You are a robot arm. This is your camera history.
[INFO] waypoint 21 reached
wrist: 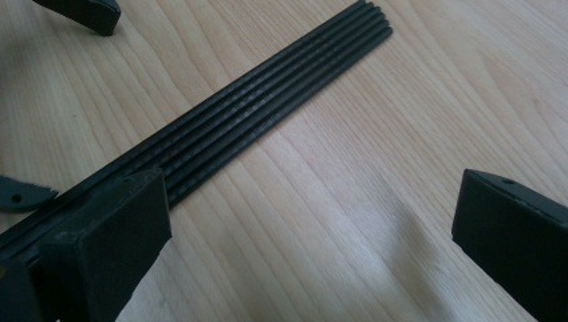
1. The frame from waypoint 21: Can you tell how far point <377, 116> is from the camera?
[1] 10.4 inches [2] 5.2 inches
[2] 5.2 inches
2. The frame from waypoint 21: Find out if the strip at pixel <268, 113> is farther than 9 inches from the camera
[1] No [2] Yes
[1] No
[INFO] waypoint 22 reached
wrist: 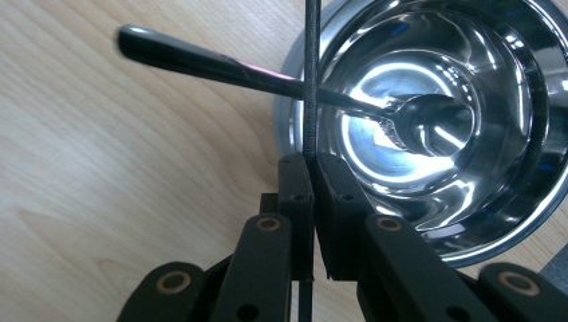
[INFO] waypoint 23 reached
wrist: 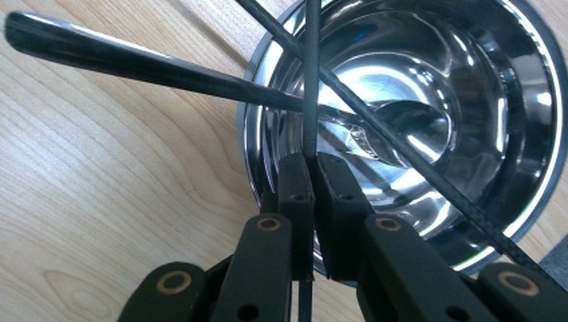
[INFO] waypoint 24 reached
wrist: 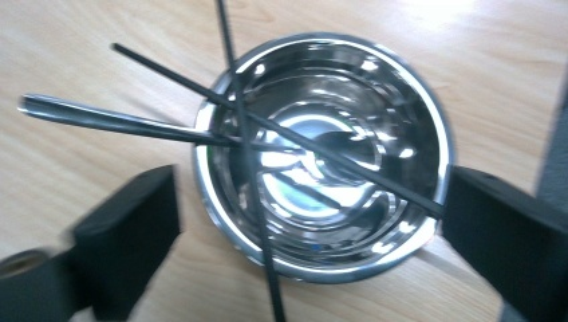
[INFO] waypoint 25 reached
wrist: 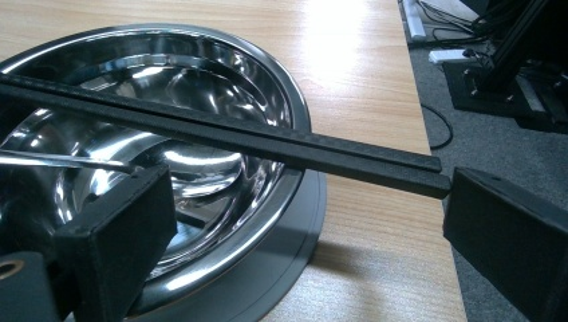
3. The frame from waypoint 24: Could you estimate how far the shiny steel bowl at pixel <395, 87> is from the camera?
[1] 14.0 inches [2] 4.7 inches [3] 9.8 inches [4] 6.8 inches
[4] 6.8 inches
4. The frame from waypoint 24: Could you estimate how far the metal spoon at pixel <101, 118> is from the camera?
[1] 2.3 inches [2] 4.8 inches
[2] 4.8 inches
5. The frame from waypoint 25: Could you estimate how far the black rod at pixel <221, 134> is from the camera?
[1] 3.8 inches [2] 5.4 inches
[1] 3.8 inches
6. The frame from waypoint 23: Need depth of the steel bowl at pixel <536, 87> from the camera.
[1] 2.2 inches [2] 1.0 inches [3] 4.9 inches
[3] 4.9 inches
